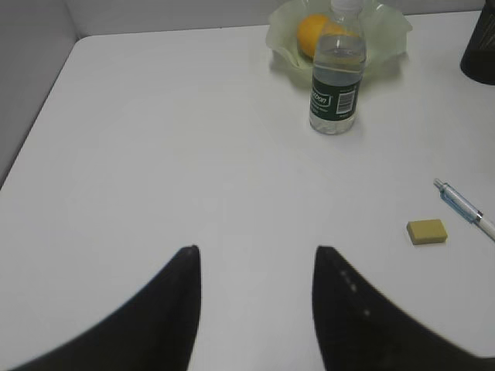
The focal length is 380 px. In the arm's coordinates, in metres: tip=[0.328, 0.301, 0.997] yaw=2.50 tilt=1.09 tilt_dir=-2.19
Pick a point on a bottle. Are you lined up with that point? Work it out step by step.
Bottle: pixel (339, 59)
Spot straight below the gripper: below the picture
Offset right in the picture ≈ 0.090 m
Offset up in the picture ≈ 0.318 m
Picture right, in the arm's axes = (cos(yaw), sin(yaw)) = (cos(2.50), sin(2.50)) = (-0.801, 0.598)
Picture up, in the arm's axes = (-sin(yaw), cos(yaw)) = (-0.598, -0.801)
Move = offset right × picture right + offset up × picture up = 0.090 × (-0.801, 0.598) + 0.318 × (-0.598, -0.801) = (-0.262, -0.201) m
Goal = tip + move = (0.328, 0.301) + (-0.262, -0.201) = (0.066, 0.100) m
Distance to move = √((-0.262)² + (-0.201)²) = 0.330 m
Lined up (within 0.02 m)? 0.330 ≥ 0.02, so no
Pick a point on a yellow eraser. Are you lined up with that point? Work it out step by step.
Yellow eraser: pixel (423, 231)
Spot straight below the gripper: below the picture
Offset right in the picture ≈ 0.164 m
Offset up in the picture ≈ 0.158 m
Picture right, in the arm's axes = (cos(yaw), sin(yaw)) = (cos(2.50), sin(2.50)) = (-0.801, 0.598)
Picture up, in the arm's axes = (-sin(yaw), cos(yaw)) = (-0.598, -0.801)
Move = offset right × picture right + offset up × picture up = 0.164 × (-0.801, 0.598) + 0.158 × (-0.598, -0.801) = (-0.226, -0.028) m
Goal = tip + move = (0.328, 0.301) + (-0.226, -0.028) = (0.102, 0.273) m
Distance to move = √((-0.226)² + (-0.028)²) = 0.228 m
Lined up (within 0.02 m)? 0.228 ≥ 0.02, so no
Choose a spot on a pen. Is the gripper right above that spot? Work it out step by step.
Pen: pixel (449, 195)
Spot straight below the gripper: below the picture
Offset right in the picture ≈ 0.206 m
Offset up in the picture ≈ 0.204 m
Picture right, in the arm's axes = (cos(yaw), sin(yaw)) = (cos(2.50), sin(2.50)) = (-0.801, 0.598)
Picture up, in the arm's axes = (-sin(yaw), cos(yaw)) = (-0.598, -0.801)
Move = offset right × picture right + offset up × picture up = 0.206 × (-0.801, 0.598) + 0.204 × (-0.598, -0.801) = (-0.287, -0.040) m
Goal = tip + move = (0.328, 0.301) + (-0.287, -0.040) = (0.041, 0.261) m
Distance to move = √((-0.287)² + (-0.040)²) = 0.290 m
Lined up (within 0.02 m)? 0.290 ≥ 0.02, so no
